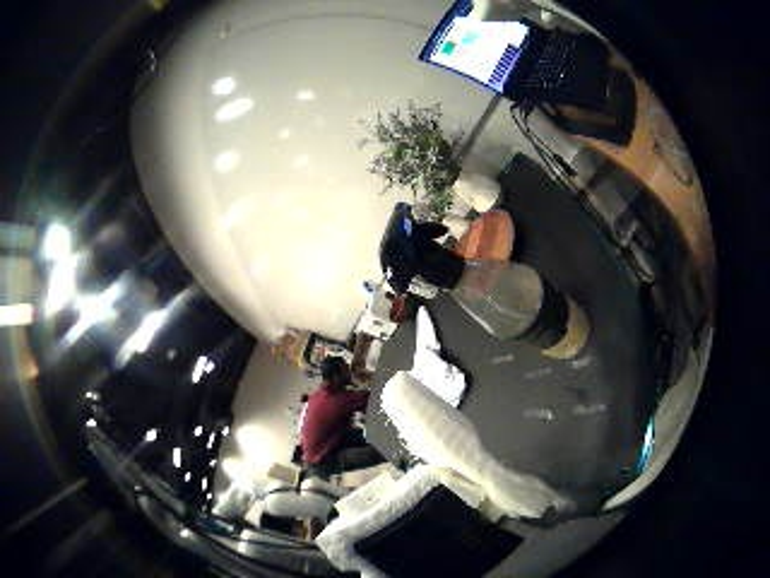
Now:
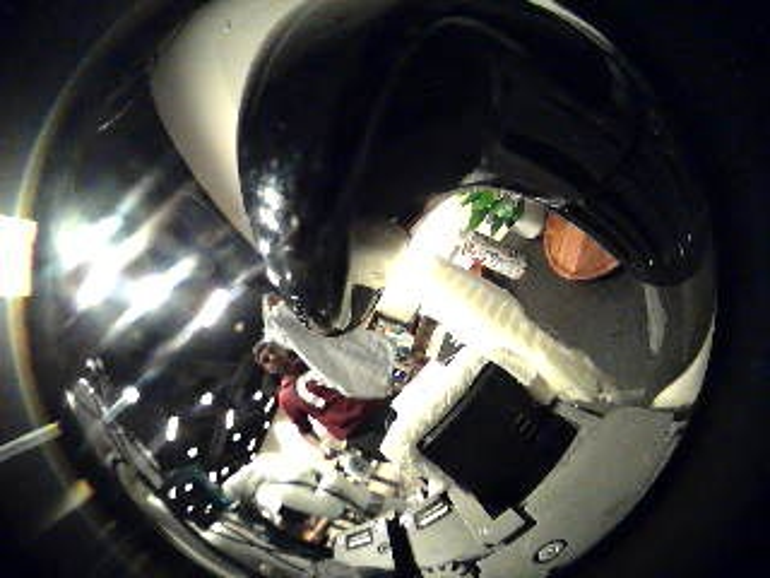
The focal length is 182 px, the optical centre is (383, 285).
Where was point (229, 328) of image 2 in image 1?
[163, 356]
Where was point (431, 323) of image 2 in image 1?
[368, 340]
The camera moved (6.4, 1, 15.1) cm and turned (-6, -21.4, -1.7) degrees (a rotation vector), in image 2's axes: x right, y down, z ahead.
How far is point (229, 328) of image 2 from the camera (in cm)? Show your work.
Match in image 1: (163, 356)
Lens distortion: too large to triangulate
Depth by eye ≈ 287.3 cm
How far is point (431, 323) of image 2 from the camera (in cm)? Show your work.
Match in image 1: (368, 340)
Lens distortion: small
Corrected for the turn = (368, 340) rotated by (6, 21.4, 1.7) degrees = (436, 322)
Disparity in x = 436 − 431 = 5 px, too small to triangulate
Depth by eye ≈ 167.8 cm
